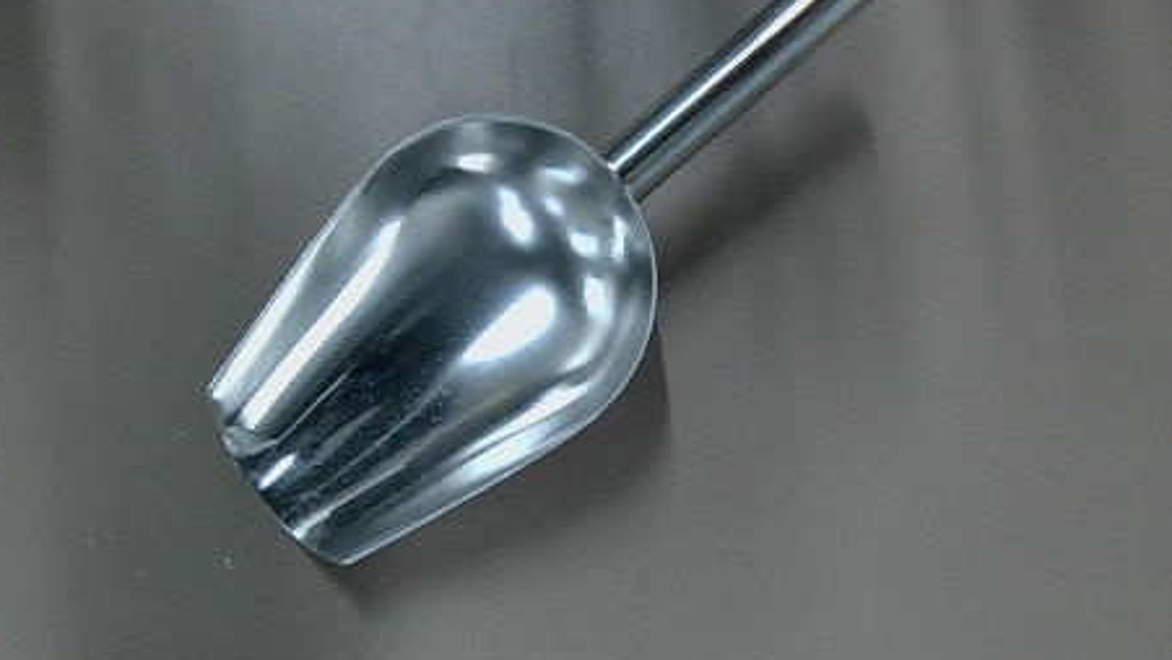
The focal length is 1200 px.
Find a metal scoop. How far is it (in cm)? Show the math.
Location: (469, 313)
Endpoints: (460, 119), (653, 312)
Size in pixels = √((653 - 460)² + (312 - 119)²) = 273 px
Real size ≈ 7.7 cm
Depth = focal length · real size / size in pixels = 1200 · 7.7 / 273 = 33.8 cm
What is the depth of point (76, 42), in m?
0.389
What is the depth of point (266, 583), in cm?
37.1
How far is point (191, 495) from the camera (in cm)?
37.5
